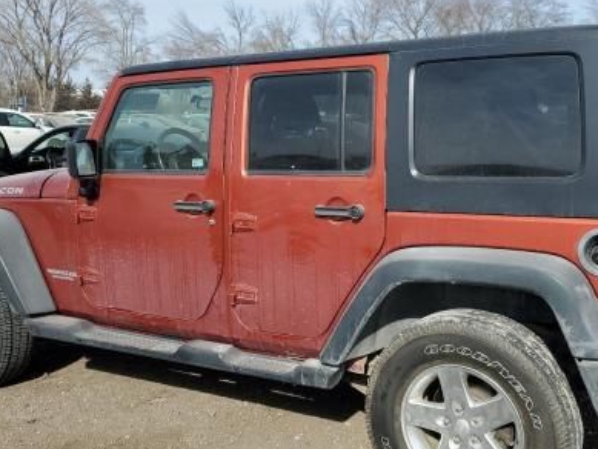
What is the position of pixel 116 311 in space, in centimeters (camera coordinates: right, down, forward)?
(-101, 48, 415)

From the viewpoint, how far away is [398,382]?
3061 millimetres

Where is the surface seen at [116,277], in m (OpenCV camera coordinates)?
(-1.00, 0.29, 4.11)

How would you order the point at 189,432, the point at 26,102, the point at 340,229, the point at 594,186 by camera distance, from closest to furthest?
the point at 594,186
the point at 340,229
the point at 189,432
the point at 26,102

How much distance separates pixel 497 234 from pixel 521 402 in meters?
0.65

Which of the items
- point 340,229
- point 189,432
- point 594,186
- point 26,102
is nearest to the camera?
point 594,186

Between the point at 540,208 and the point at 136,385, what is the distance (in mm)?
2860

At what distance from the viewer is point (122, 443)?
3.86 metres

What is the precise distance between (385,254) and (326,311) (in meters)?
0.41

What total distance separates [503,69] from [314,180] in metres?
0.98

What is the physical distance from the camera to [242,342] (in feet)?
12.1

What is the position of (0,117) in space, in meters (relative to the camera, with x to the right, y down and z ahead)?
(-9.02, -3.25, 22.62)

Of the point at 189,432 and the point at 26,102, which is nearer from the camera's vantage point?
the point at 189,432

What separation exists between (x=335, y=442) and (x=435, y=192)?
4.84ft

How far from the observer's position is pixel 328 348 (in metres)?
3.32

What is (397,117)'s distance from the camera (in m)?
3.15

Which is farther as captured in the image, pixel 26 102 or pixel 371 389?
pixel 26 102

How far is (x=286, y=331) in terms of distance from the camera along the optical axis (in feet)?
11.5

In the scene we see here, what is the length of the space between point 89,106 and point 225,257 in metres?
76.6

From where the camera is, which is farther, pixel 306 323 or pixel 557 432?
pixel 306 323

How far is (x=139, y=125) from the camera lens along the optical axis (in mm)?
4080

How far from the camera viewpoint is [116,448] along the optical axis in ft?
12.5

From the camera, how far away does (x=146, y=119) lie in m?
4.05
